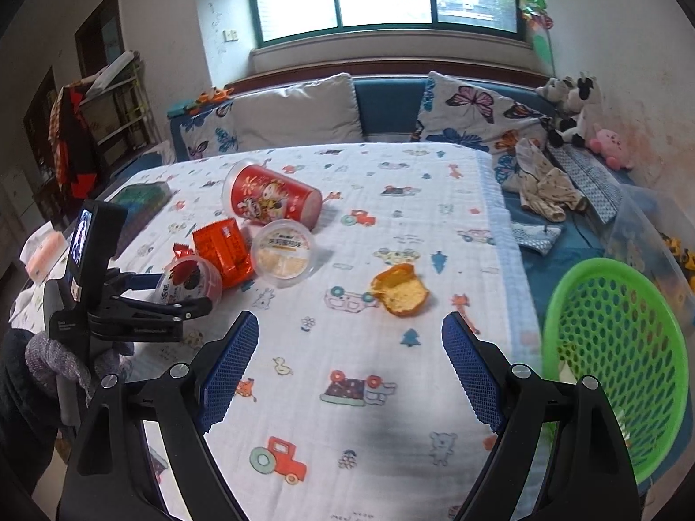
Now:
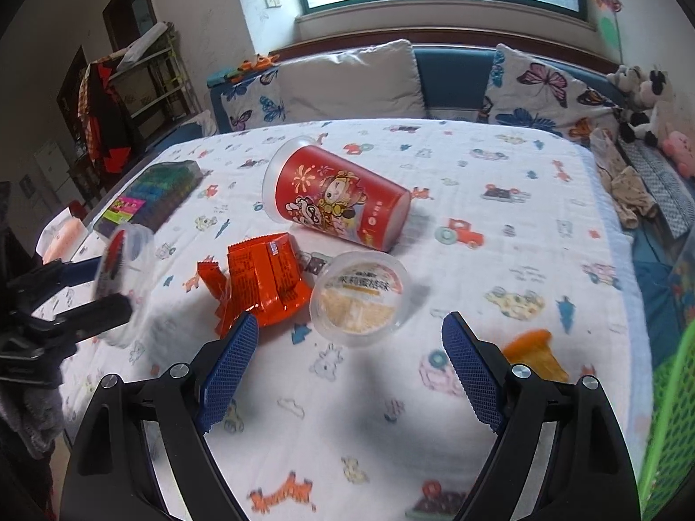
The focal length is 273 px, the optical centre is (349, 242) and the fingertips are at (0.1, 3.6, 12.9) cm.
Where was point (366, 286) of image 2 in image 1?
[287, 245]
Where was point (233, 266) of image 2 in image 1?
[199, 248]
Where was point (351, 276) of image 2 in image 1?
[277, 238]
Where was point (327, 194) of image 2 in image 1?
[264, 194]
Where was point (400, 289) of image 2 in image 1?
[308, 246]
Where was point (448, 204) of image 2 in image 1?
[354, 201]
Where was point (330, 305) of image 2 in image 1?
[265, 260]
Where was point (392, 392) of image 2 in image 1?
[306, 313]
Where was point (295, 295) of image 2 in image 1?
[246, 265]
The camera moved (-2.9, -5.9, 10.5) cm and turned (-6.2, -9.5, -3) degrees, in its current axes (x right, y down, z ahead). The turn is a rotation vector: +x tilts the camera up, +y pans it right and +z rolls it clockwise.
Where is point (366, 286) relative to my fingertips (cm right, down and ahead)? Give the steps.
Match in image 1: (287, 245)
Lens distortion: small
Without the rotation = (287, 245) rotated by (6.2, 9.5, 3) degrees = (334, 214)
Parallax in y = 214 − 286 = -72 px
Pixels from centre = 214 − 242 = -28 px
Depth = (focal length × move down − pixels from centre × move ahead) / parallax = (273 × (-5.9) − (-28) × 10.5) / (-72) = (-1610.7 − (-294)) / (-72) = -1316.7 / (-72) = 18.3 cm
Right of the camera = (x − centre x) × depth / focal length = (366 − 349) × 18.3 / 273 = 1.1 cm
Down from the camera = (y − centre y) × depth / focal length = (286 − 242) × 18.3 / 273 = 2.9 cm
Offset = (right, down, depth) − fingertips = (1.1, 2.9, 18.3) − (0.1, 3.6, 12.9) = (1.0, -0.7, 5.4) cm
Would closing now pinch that exact spot? no
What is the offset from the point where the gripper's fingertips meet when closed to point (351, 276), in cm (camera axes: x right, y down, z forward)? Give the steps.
Match in image 1: (277, 238)
Lens distortion: small
Without the rotation = (277, 238) rotated by (6.2, 9.5, 3) degrees = (325, 206)
Parallax in y = 206 − 276 = -70 px
Pixels from centre = 206 − 242 = -36 px
Depth = (focal length × move down − pixels from centre × move ahead) / parallax = (273 × (-5.9) − (-36) × 10.5) / (-70) = (-1610.7 − (-378)) / (-70) = -1232.7 / (-70) = 17.6 cm
Right of the camera = (x − centre x) × depth / focal length = (351 − 349) × 17.6 / 273 = 0.1 cm
Down from the camera = (y − centre y) × depth / focal length = (276 − 242) × 17.6 / 273 = 2.2 cm
Offset = (right, down, depth) − fingertips = (0.1, 2.2, 17.6) − (0.1, 3.6, 12.9) = (0.0, -1.4, 4.7) cm
Would closing now pinch that exact spot? no
